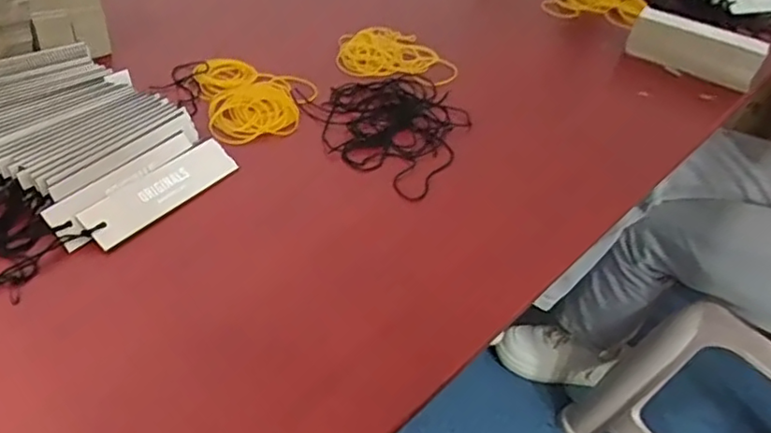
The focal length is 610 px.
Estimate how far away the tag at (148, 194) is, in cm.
44.1
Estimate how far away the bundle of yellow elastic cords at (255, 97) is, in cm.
55.0
